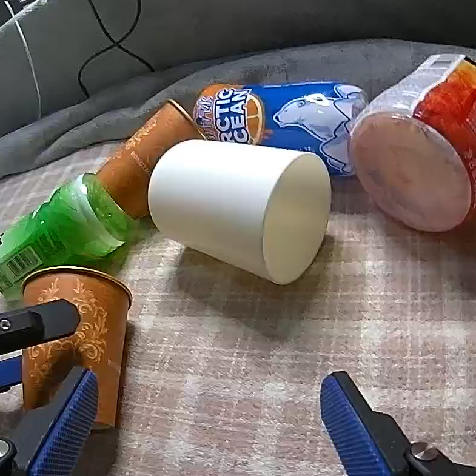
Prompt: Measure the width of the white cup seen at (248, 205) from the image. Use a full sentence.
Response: From the image, the width of the white cup seen at (248, 205) is estimated at 7 cm.

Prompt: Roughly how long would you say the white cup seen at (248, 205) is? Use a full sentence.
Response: Lengthwise, the white cup seen at (248, 205) comes in at around 11 cm.

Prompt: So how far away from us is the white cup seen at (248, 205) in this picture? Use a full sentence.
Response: The picture puts the white cup seen at (248, 205) at a depth of 17 cm.

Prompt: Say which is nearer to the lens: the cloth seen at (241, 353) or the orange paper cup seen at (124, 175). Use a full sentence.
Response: Between the orange paper cup seen at (124, 175) and the cloth seen at (241, 353), the nearer to the camera turns out to be the cloth.

